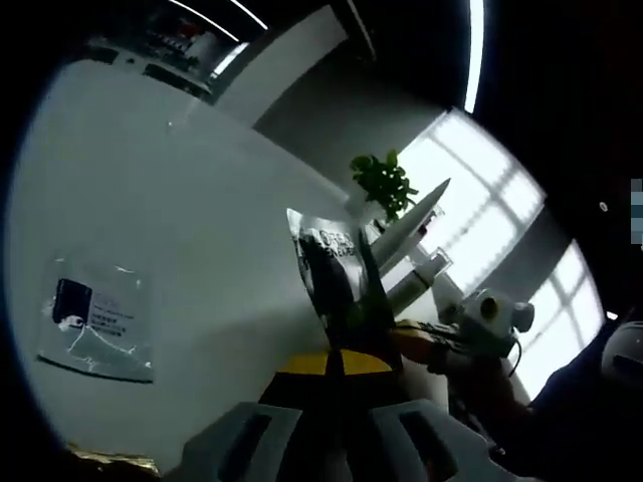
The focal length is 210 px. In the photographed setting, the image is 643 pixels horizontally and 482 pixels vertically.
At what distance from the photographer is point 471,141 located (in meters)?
1.850

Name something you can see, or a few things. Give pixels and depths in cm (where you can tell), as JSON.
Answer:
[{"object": "clear bag", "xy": [97, 321]}, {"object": "white table", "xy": [181, 211], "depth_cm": 13.9}, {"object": "flat sachet", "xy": [332, 271]}, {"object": "small green plant", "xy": [385, 183], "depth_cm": 92.2}]

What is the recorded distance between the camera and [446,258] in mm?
215

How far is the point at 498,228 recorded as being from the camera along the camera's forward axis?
1.783 m

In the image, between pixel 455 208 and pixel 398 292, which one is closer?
pixel 398 292

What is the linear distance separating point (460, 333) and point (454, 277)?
2.153 metres

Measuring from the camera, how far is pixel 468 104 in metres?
1.495

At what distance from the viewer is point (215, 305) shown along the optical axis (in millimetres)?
110

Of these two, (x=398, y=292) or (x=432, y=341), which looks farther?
(x=398, y=292)

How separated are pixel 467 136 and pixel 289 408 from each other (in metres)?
2.832

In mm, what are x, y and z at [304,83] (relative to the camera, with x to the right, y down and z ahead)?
(-406, -2585, 2482)

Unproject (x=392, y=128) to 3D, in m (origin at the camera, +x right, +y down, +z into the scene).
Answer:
(0.719, -1.468, 2.126)

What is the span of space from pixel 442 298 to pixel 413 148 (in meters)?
1.735

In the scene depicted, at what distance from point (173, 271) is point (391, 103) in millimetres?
2873

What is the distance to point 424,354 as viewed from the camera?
16.6cm

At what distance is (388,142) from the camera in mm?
2154

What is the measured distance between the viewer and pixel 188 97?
44.8 centimetres

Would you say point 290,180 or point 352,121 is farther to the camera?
point 352,121
